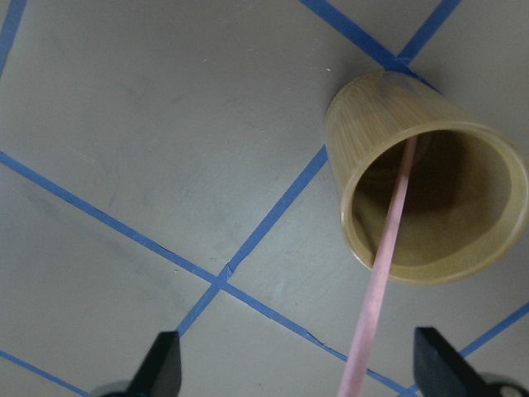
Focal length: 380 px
Query: How far forward along the gripper's axis does the chopstick located at column 387, row 256 sit relative to the gripper's fingertips?
Result: 1 inch.
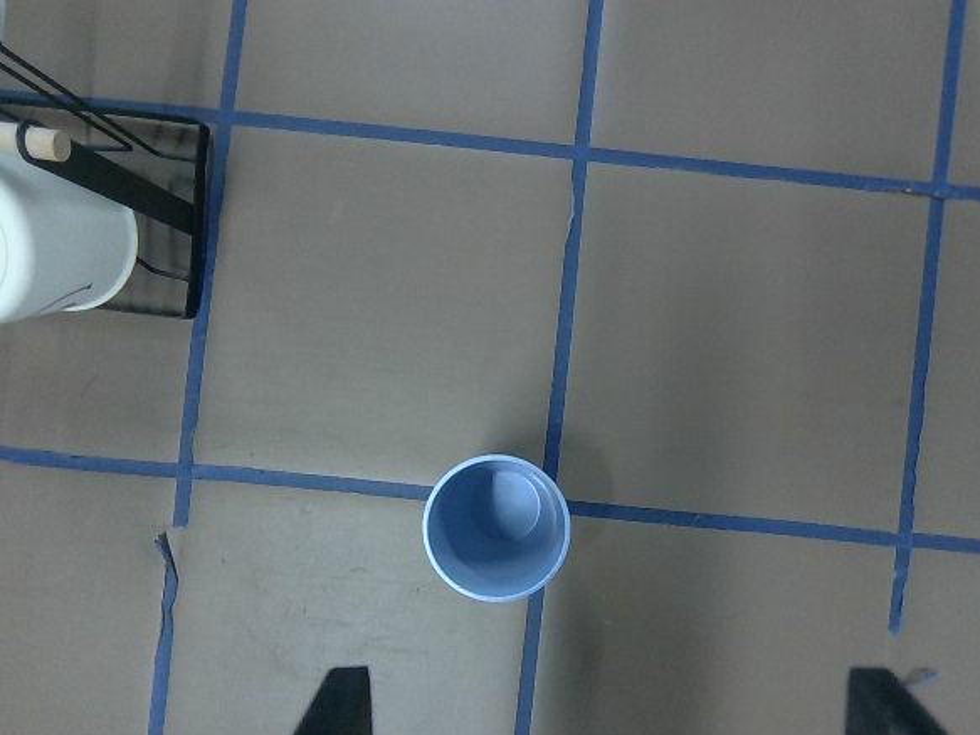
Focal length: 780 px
Query: How far forward along the gripper's axis does the white mug located at column 59, row 253 sit relative to the gripper's fingertips?
Result: 9 inches.
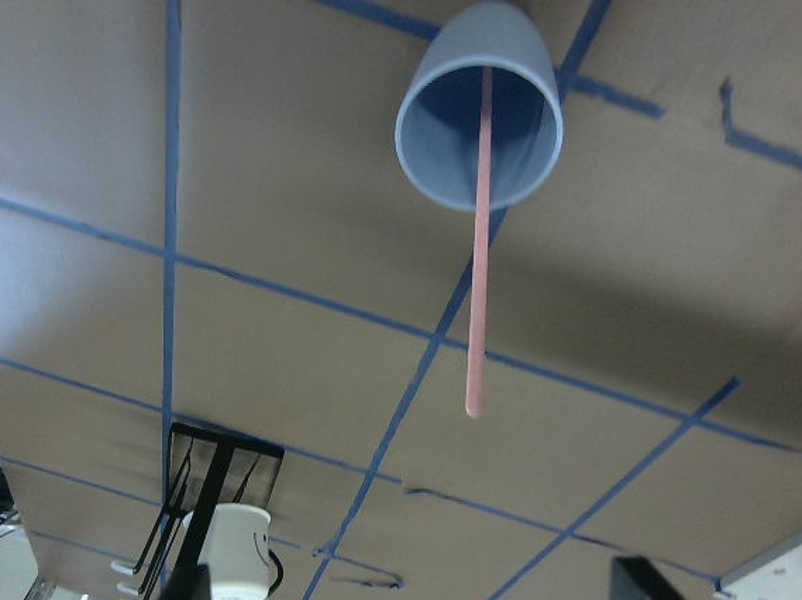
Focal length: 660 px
Query: How far forward along the gripper's axis does the cup located at column 481, row 121 sit relative to the gripper's fingertips?
Result: 8 inches.
